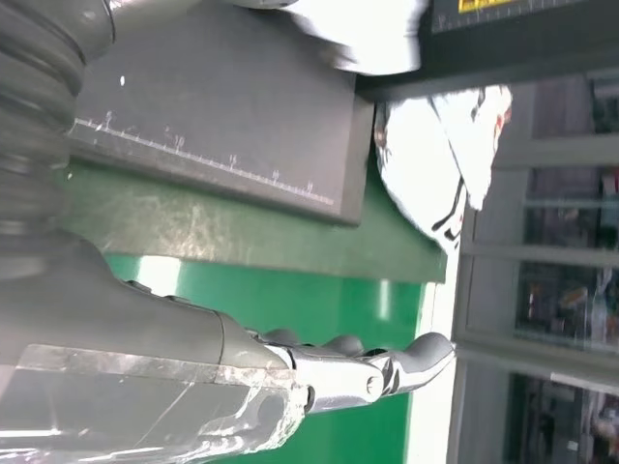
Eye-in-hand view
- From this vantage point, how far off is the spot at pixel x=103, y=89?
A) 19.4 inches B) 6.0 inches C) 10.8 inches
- C) 10.8 inches
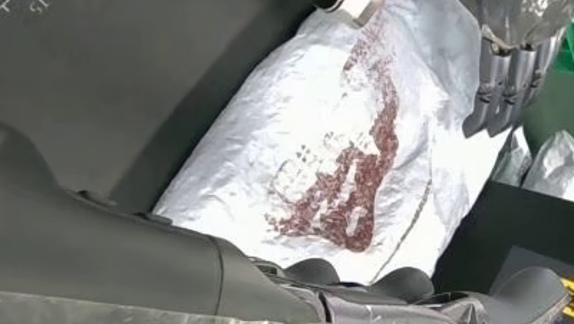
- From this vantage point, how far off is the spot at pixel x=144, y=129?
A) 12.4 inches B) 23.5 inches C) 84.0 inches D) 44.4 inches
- A) 12.4 inches
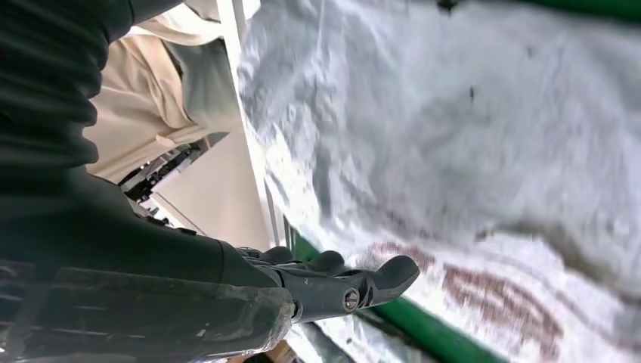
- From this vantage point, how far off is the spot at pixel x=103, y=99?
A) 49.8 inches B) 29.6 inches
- B) 29.6 inches
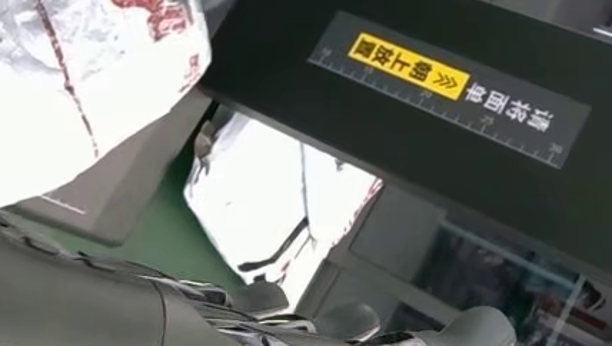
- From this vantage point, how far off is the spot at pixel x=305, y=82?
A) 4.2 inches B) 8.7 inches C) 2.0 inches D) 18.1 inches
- D) 18.1 inches
